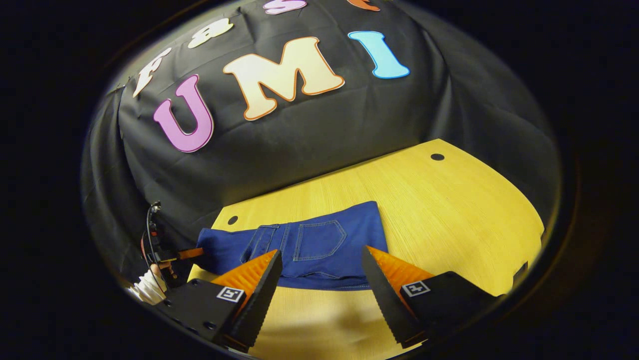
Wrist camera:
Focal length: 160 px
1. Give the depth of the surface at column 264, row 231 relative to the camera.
Estimated at 420 mm.
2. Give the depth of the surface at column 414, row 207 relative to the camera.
Estimated at 381 mm.
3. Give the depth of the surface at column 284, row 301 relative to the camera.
Estimated at 278 mm.
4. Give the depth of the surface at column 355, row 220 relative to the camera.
Estimated at 362 mm.
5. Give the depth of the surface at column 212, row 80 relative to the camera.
Estimated at 366 mm.
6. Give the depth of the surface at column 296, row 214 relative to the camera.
Estimated at 522 mm.
